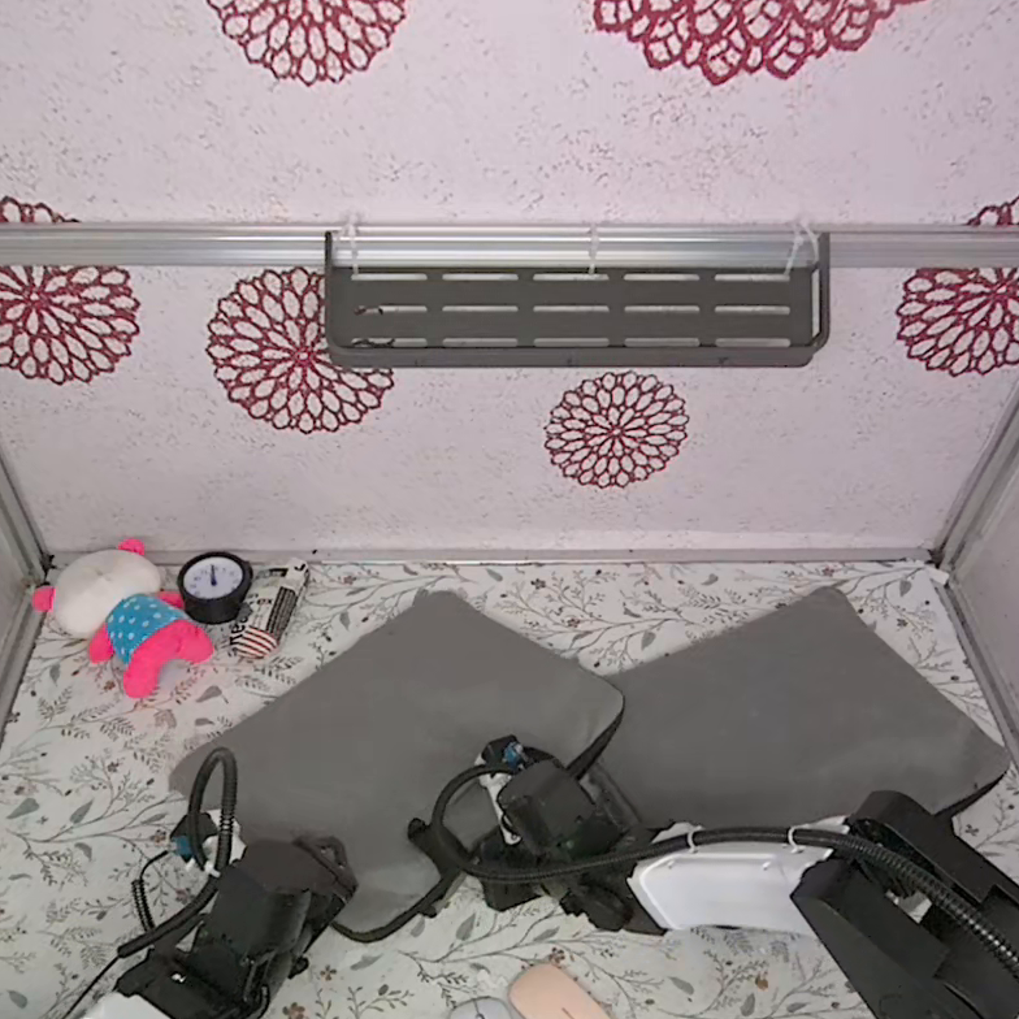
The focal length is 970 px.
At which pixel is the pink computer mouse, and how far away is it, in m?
(560, 1013), 0.850 m
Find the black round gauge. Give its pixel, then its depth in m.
(215, 589), 1.168 m
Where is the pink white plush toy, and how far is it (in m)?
(120, 598), 1.099 m
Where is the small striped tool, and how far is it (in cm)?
(269, 618), 112.8 cm
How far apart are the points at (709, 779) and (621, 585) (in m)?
0.32
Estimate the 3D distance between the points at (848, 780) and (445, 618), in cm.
48.0
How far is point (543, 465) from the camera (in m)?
1.19
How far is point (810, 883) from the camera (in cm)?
52.9
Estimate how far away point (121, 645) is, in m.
1.08
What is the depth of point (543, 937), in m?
0.92
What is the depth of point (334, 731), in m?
1.03
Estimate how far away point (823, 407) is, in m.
1.12
